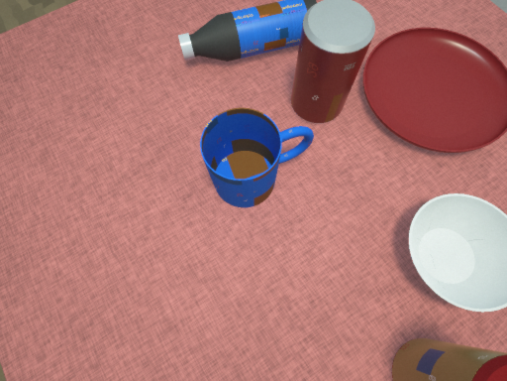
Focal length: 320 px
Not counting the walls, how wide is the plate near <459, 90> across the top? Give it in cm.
17.8
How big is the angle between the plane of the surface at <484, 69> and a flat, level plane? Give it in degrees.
23
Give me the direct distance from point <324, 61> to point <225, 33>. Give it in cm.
14.8
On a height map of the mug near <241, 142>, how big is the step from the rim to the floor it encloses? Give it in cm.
8.2
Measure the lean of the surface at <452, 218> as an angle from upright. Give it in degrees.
37
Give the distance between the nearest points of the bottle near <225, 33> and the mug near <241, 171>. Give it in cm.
12.0
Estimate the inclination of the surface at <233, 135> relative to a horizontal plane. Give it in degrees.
89
